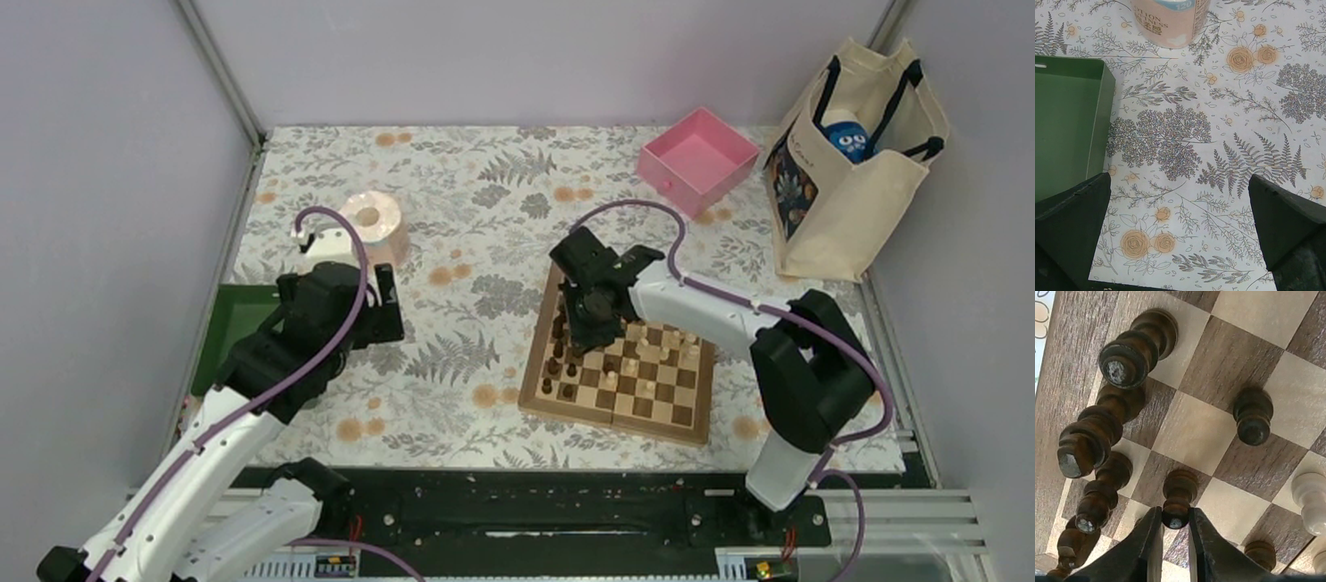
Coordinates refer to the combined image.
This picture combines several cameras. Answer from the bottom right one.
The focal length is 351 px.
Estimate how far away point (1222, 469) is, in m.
0.16
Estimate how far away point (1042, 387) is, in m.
0.15
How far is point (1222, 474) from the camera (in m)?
0.16
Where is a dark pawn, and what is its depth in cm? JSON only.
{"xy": [1180, 488], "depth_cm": 15.7}
